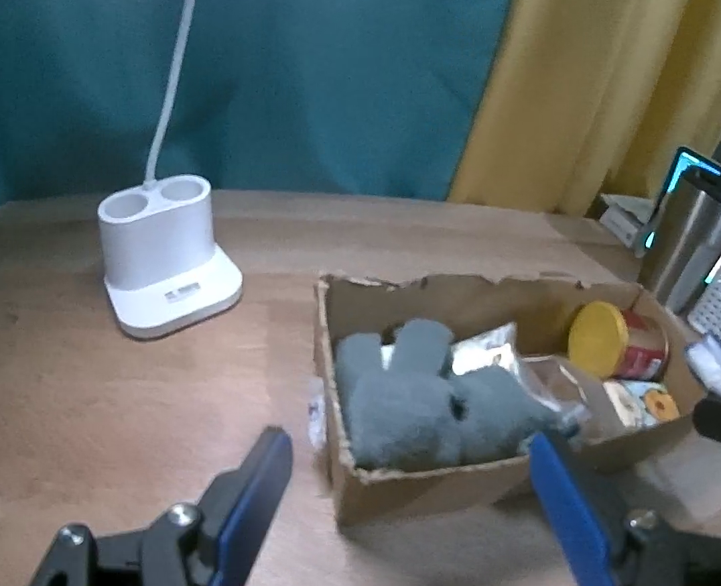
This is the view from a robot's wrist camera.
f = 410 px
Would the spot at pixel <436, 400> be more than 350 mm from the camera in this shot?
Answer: no
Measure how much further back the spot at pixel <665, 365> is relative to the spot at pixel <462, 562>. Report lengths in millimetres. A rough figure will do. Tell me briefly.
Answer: About 77 mm further away.
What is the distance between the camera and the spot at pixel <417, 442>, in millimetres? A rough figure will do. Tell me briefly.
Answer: About 153 mm.
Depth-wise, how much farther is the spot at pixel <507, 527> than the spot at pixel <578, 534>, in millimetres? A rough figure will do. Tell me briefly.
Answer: Around 116 mm deeper.
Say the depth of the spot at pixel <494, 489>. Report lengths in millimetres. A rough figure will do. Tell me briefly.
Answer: It's 170 mm away.
